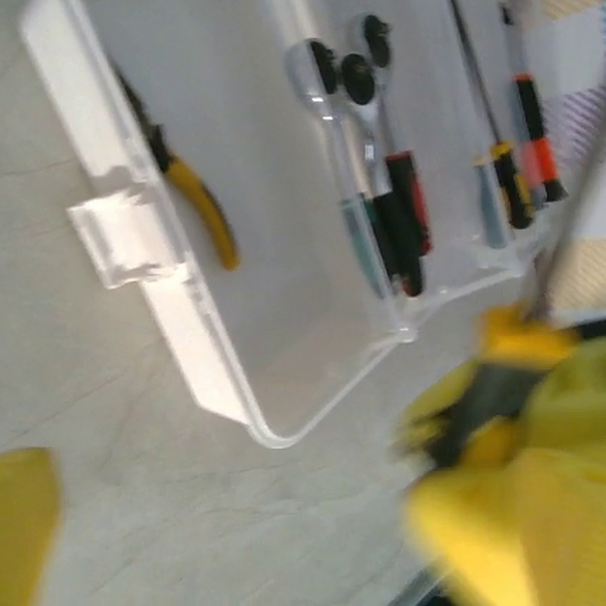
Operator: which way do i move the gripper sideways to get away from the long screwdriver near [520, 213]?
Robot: left
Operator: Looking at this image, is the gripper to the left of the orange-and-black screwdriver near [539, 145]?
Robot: yes
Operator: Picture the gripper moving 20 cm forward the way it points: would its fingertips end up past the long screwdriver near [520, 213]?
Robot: no
